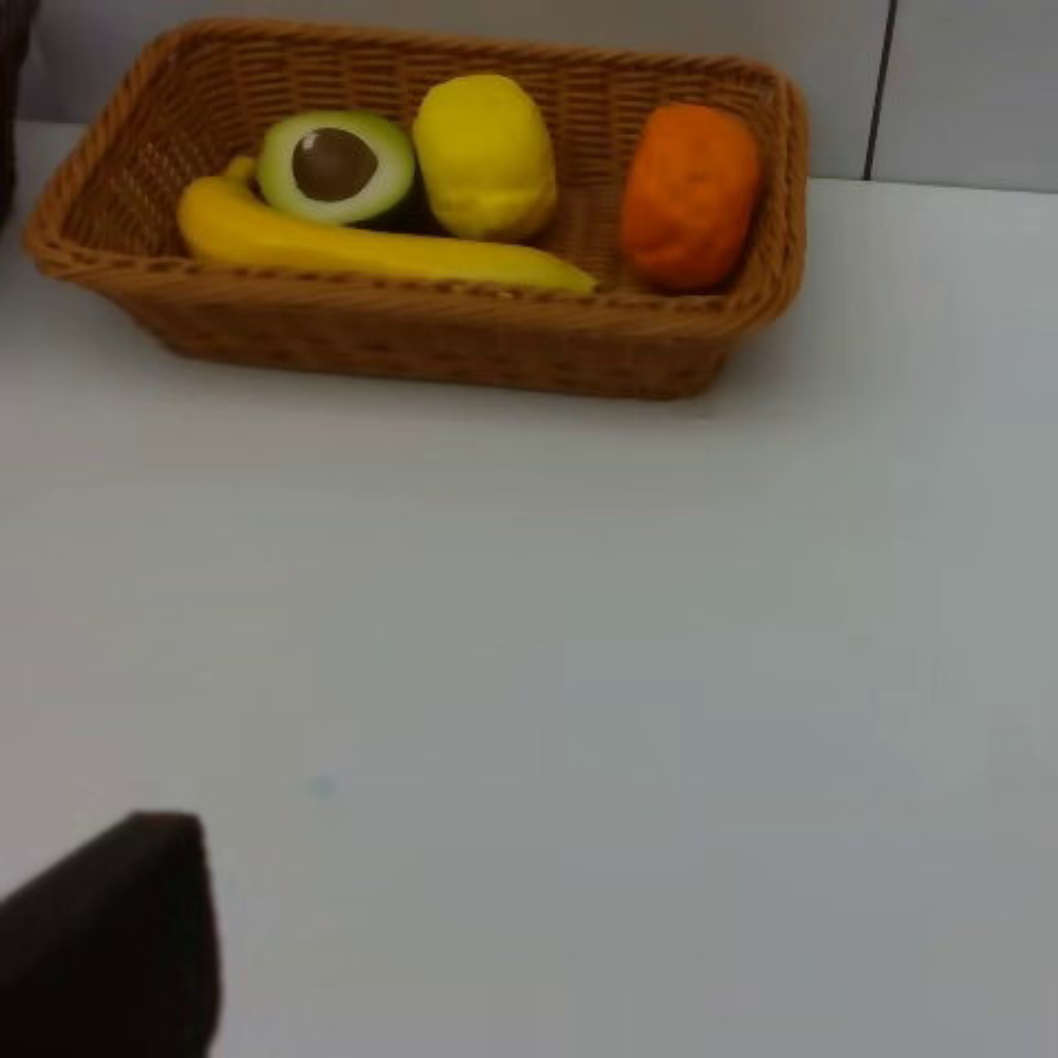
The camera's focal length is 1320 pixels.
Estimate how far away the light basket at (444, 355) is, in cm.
51.5
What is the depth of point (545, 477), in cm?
52.6
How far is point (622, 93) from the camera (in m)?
0.62
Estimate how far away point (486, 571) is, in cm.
49.1
